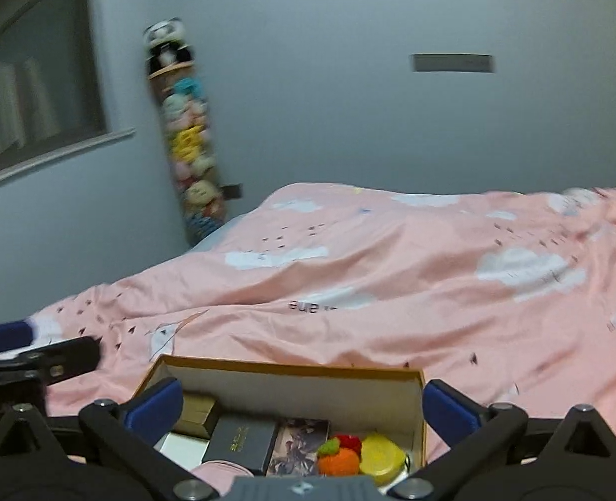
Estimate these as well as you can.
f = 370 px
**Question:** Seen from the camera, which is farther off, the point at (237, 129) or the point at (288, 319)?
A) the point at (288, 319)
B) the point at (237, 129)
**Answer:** B)

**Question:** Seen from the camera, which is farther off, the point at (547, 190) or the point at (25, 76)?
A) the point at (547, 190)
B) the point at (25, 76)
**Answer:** A)

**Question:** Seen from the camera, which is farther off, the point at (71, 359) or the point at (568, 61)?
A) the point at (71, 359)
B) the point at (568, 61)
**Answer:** B)

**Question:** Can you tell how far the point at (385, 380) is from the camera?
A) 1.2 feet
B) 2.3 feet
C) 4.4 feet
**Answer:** A)

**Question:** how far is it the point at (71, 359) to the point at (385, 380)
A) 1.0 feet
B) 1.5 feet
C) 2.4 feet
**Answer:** A)

